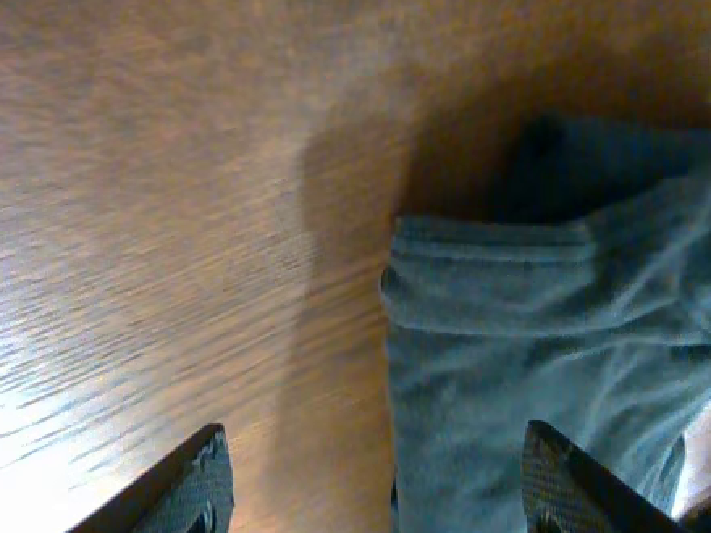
What's the spatial distance between the surface at (668, 314) and the surface at (353, 398)?
It comes to 11.5 cm.
Work out how far the surface at (55, 26) is from the camera's viewpoint.
About 10.7 cm from the camera.
If I'm looking through this camera, how far away is the surface at (626, 37)?
It's 15.4 cm away.
How far off is the surface at (367, 335) from whoever took this picture?
The surface at (367, 335) sits about 17.9 cm away.
does the surface at (668, 314) sit closer to the lens than the surface at (341, 469) does
(yes/no)
yes
the depth at the surface at (432, 444)?
19.0 cm from the camera.
What depth would a depth sensor at the camera report for the surface at (353, 398)?
Close to 19.2 cm.
